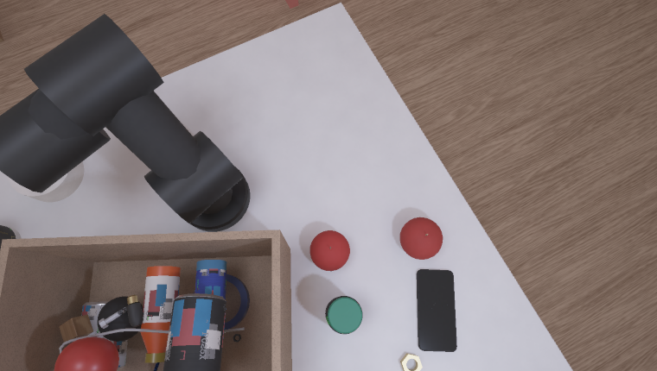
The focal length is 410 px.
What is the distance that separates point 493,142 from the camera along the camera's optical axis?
1.742 metres

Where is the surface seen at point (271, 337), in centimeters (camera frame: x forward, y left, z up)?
(73.6, 10.4, -27.6)

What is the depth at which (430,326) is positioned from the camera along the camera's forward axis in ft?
2.434

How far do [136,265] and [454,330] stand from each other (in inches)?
23.75

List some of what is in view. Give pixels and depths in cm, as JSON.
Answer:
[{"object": "nut", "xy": [417, 367], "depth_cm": 71.8}, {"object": "jar", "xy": [343, 315], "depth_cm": 64.3}, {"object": "phone", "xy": [436, 311], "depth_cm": 75.0}, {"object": "can", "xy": [194, 339], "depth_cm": 53.7}]

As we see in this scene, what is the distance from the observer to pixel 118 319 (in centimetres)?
62.5

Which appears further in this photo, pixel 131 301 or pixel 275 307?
pixel 131 301

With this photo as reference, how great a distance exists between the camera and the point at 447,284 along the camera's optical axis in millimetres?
763

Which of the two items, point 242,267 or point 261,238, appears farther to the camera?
point 242,267

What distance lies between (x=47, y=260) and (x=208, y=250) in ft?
0.797

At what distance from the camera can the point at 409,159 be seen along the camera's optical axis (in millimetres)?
840

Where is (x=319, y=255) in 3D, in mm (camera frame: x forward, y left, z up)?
(719, 16, -125)

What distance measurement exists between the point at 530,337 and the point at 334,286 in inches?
14.65

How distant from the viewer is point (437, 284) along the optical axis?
0.763 meters

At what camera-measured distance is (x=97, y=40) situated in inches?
18.92

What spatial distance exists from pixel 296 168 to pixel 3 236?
54.3 centimetres

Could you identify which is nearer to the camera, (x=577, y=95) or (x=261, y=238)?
(x=261, y=238)

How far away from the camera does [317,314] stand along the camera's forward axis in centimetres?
75.1
